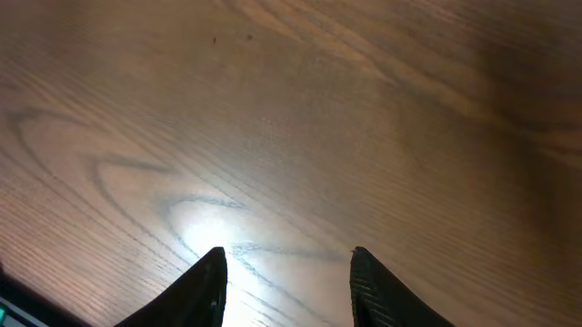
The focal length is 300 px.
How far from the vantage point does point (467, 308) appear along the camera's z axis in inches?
11.17

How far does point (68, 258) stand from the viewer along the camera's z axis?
12.99 inches

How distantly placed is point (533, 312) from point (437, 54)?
0.26m

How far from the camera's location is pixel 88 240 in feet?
1.07

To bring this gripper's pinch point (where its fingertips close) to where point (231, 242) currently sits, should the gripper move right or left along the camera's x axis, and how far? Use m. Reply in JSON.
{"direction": "left", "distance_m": 0.059}

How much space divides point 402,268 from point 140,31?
374 mm

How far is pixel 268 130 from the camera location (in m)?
0.31

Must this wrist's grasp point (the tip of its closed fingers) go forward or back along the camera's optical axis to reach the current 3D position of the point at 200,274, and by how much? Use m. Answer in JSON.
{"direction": "back", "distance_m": 0.023}

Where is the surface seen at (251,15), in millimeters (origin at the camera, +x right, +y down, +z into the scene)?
(-39, -154, 309)

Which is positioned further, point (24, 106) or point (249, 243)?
point (24, 106)

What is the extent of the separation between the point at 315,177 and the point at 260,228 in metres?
0.08

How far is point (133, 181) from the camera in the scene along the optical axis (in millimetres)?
322

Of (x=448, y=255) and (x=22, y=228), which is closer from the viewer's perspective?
(x=448, y=255)

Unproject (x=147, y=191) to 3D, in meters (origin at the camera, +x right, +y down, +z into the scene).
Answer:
(-0.153, 0.032, 0.320)

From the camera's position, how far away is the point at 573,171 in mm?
275

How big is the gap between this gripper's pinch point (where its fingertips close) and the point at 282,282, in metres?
0.23

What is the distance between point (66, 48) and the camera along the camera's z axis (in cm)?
33.2

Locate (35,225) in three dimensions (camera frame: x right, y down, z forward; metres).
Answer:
(-0.289, 0.073, 0.335)

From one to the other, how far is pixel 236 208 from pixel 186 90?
5.42 inches

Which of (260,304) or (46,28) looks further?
(46,28)

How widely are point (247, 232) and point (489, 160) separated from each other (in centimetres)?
25.0

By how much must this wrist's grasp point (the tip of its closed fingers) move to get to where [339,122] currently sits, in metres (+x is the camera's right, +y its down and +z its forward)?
(0.052, -0.075, 0.204)

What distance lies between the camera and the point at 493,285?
281 mm

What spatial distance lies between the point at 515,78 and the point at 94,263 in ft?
1.57

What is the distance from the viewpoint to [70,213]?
33.0 cm
